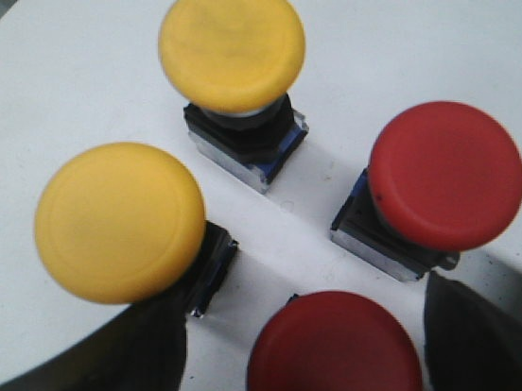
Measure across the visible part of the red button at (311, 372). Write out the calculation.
Physical size ~ 3.7 cm
Endpoints: (248, 372), (420, 372)
Size in the image = 420 - 248 = 172 px
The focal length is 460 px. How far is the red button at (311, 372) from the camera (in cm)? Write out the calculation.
Depth = focal length * physical size / size in the image = 460 * 3.7 / 172 = 9.9 cm
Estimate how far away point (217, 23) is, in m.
0.12
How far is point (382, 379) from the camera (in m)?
0.10
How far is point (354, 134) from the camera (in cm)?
19.6
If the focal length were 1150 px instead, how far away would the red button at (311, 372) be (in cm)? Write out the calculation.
Depth = focal length * physical size / size in the image = 1150 * 3.7 / 172 = 24.7 cm
